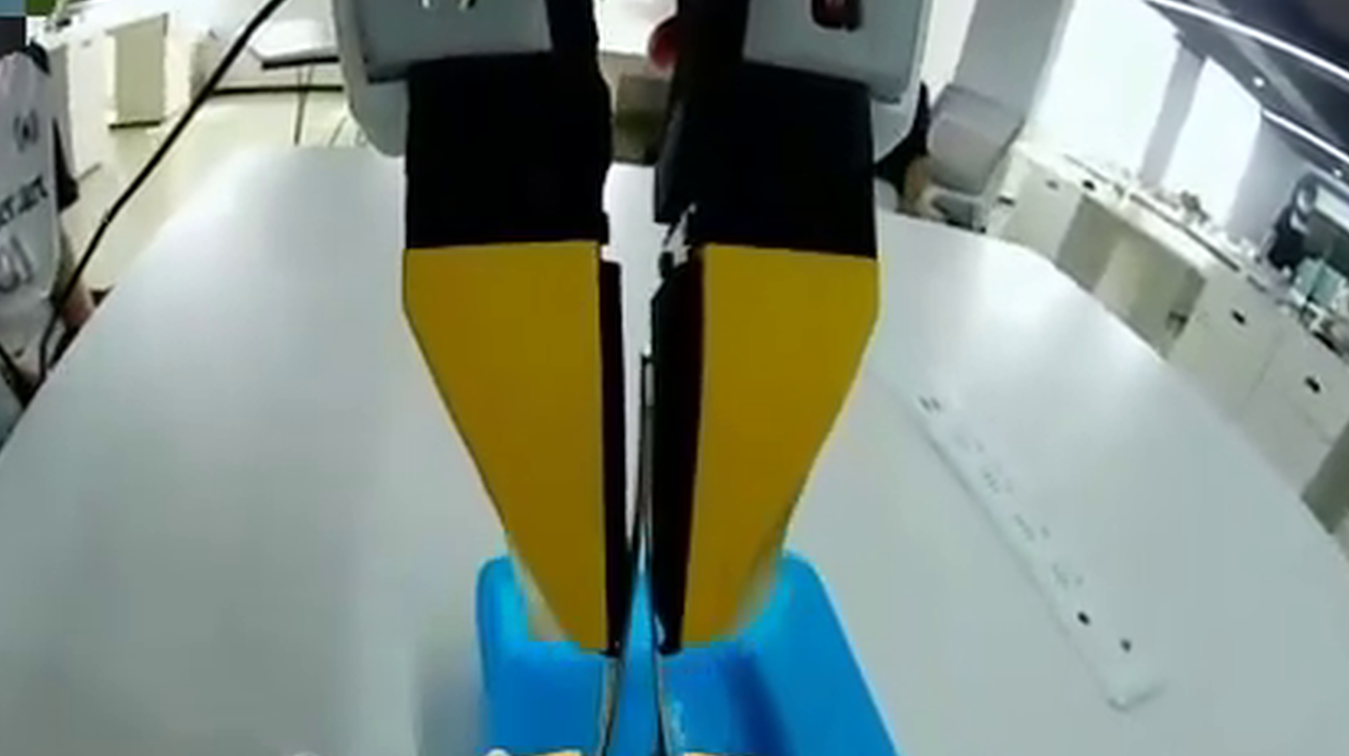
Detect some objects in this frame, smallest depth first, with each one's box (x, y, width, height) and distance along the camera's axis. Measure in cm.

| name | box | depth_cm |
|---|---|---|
| white power strip | [904, 396, 258, 314] | 32.0 |
| white cabinet | [995, 160, 89, 102] | 263.8 |
| white cabinet | [111, 13, 82, 115] | 272.7 |

